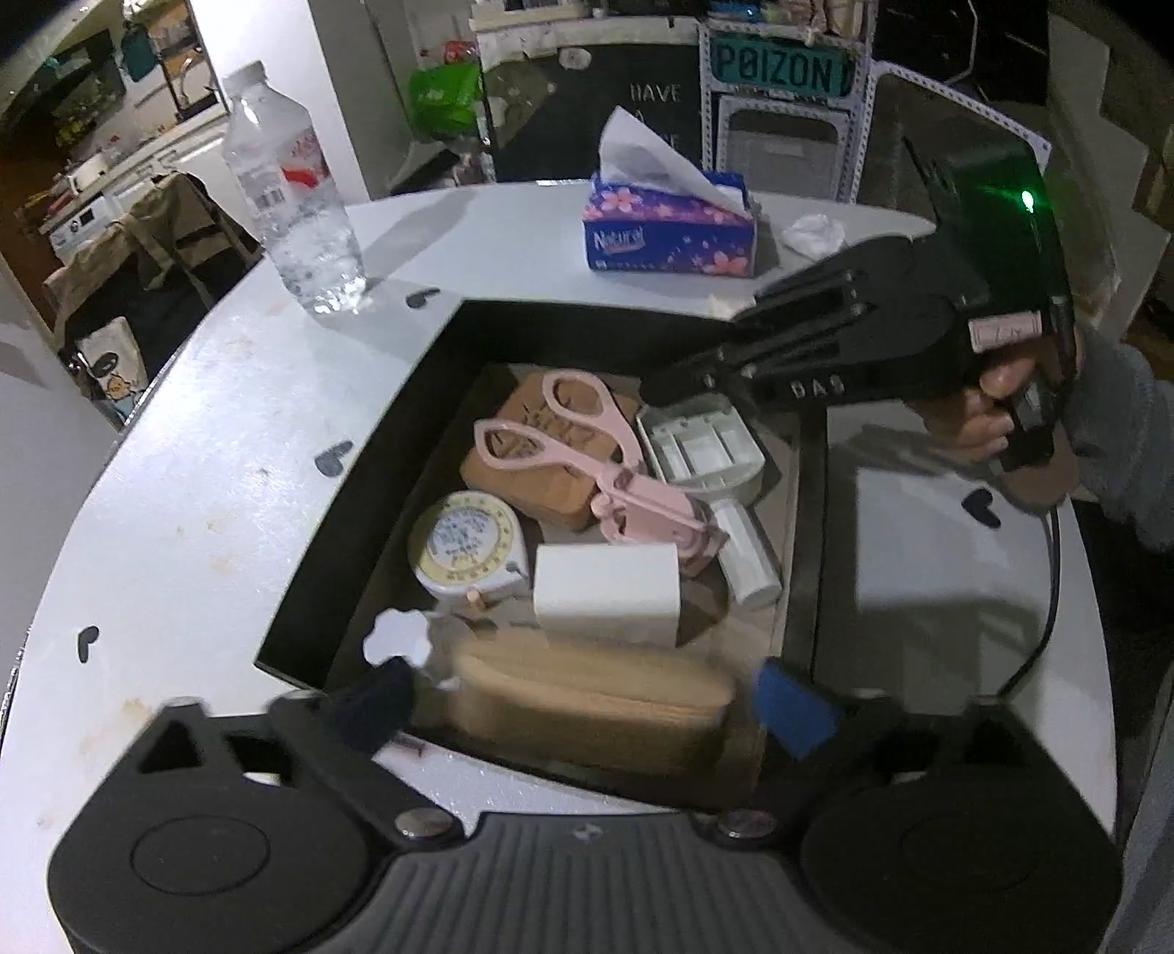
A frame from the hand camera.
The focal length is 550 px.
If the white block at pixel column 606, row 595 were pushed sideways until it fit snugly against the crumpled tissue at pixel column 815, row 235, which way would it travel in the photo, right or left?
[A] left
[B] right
[B] right
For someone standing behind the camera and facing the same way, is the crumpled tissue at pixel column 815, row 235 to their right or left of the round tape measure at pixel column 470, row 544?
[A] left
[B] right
[B] right
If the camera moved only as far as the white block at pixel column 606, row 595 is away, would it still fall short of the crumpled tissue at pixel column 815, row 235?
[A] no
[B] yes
[B] yes
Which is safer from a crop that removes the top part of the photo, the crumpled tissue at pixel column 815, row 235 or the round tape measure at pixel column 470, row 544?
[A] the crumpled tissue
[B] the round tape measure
[B] the round tape measure
